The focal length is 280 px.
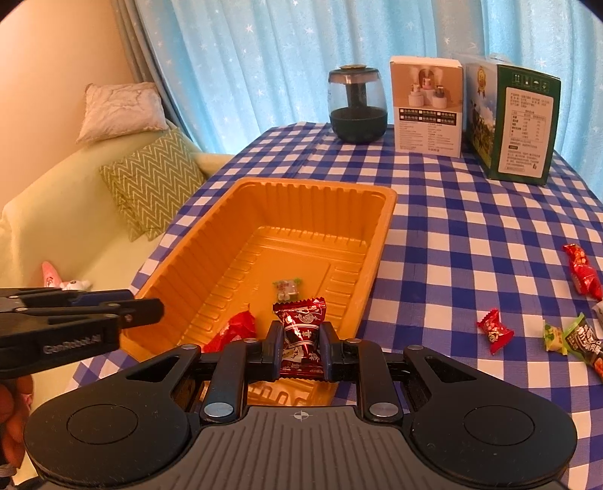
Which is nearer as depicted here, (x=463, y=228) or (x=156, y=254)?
(x=463, y=228)

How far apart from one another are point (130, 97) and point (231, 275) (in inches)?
49.53

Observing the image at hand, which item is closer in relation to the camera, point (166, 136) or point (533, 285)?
point (533, 285)

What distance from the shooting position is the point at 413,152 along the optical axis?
0.491m

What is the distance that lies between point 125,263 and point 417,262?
1078 mm

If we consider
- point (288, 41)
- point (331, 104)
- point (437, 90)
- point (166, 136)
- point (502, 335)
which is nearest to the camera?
point (502, 335)

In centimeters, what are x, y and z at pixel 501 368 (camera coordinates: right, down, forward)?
(18.2, 9.8, 19.5)

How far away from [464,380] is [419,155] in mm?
510

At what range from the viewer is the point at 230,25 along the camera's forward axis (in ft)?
2.389

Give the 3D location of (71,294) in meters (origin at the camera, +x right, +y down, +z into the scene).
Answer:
(-0.172, 0.026, 0.158)

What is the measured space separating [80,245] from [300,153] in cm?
106.7

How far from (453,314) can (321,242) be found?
0.182m

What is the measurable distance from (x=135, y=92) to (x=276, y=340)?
148.1 centimetres

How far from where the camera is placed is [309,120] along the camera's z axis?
3.063 feet

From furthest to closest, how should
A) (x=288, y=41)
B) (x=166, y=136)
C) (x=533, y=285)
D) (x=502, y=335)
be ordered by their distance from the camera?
(x=166, y=136), (x=288, y=41), (x=533, y=285), (x=502, y=335)

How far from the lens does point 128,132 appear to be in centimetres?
100.5

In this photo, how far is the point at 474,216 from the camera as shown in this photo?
0.333m

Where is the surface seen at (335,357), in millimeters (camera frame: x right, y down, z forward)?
(12, 35, 98)

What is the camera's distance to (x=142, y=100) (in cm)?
102.3

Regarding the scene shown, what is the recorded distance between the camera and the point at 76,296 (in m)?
0.161

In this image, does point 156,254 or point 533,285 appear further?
point 156,254

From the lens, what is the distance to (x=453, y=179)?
0.403 metres

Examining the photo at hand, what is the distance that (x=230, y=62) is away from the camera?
2.941ft
